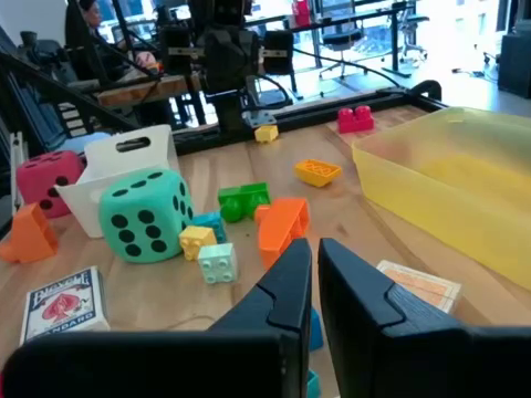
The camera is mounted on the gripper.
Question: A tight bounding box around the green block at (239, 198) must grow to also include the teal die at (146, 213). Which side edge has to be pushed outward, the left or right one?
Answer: left

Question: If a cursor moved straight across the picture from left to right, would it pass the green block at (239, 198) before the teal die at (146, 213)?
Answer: no

